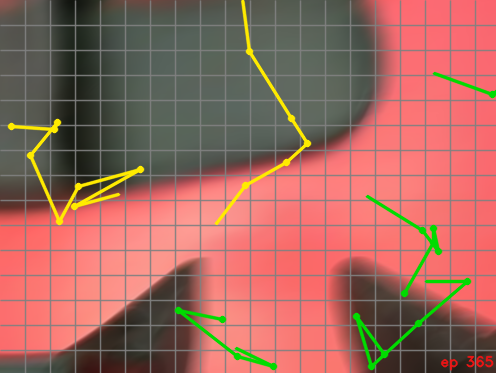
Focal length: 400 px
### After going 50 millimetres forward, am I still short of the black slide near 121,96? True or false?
true

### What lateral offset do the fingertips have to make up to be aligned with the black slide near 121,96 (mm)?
64 millimetres left

